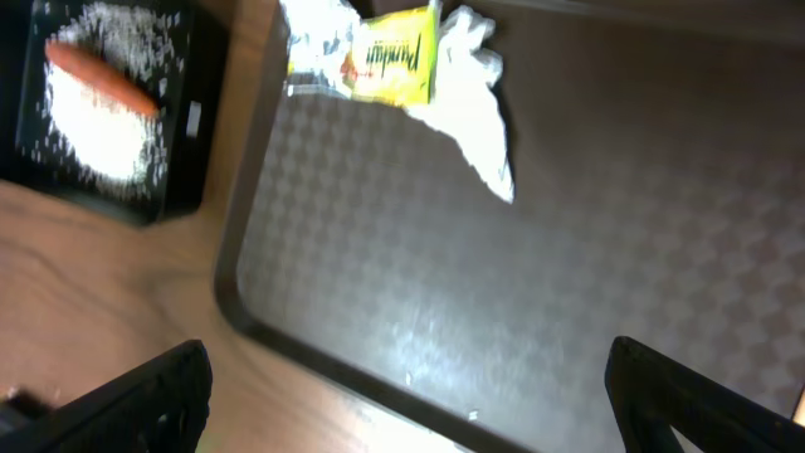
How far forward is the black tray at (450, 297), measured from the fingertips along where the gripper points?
roughly 15.9 cm
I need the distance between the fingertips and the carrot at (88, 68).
roughly 40.8 cm
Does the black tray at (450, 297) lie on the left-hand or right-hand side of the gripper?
right
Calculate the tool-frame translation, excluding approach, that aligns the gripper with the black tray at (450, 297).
right: 3.4 cm, then down: 8.8 cm
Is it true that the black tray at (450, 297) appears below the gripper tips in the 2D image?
no
